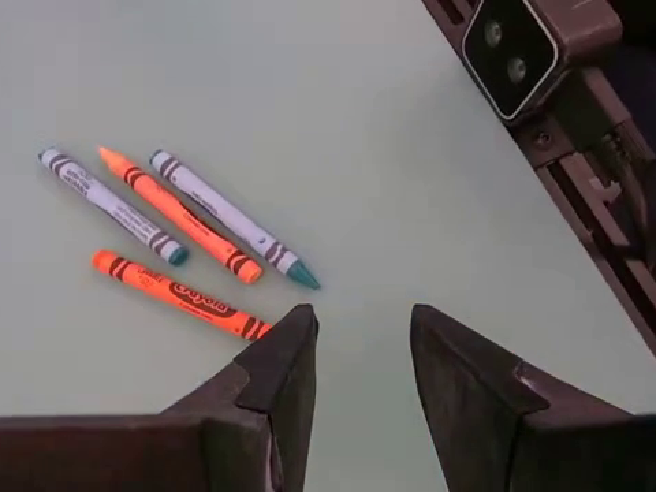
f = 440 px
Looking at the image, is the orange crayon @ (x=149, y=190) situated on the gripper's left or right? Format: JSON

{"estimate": "left"}

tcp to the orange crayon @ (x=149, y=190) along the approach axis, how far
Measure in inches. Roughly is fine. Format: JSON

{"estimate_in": 3}

